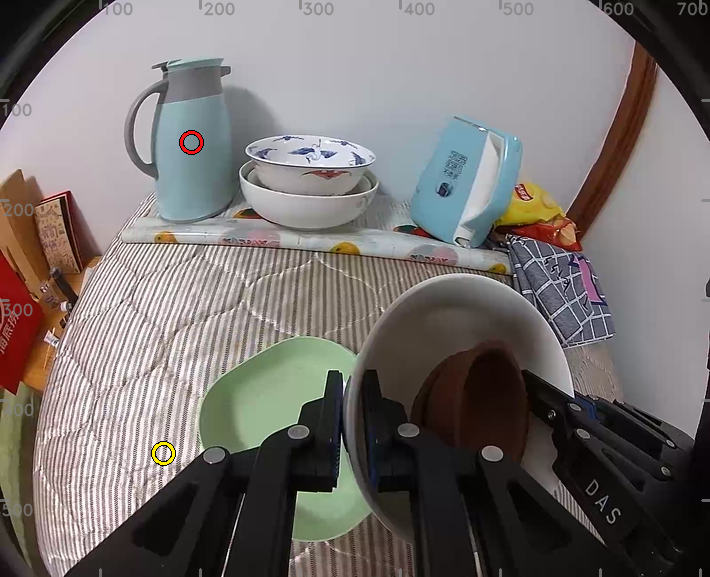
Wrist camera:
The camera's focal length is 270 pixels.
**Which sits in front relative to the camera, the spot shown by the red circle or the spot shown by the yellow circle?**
spot shown by the yellow circle

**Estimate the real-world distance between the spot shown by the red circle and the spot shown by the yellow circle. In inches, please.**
13.8

